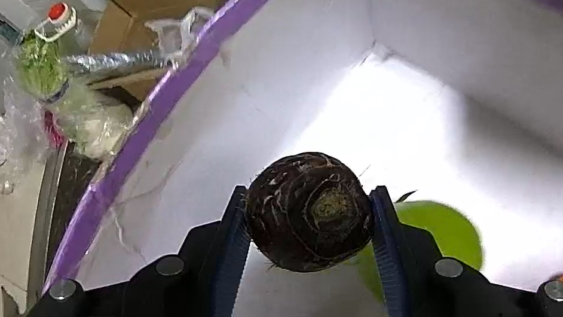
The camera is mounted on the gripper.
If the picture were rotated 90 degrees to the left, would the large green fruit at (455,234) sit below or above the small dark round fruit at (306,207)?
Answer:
above
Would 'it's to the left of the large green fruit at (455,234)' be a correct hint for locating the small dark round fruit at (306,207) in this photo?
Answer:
yes
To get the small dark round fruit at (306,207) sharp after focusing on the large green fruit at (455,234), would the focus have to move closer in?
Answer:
yes
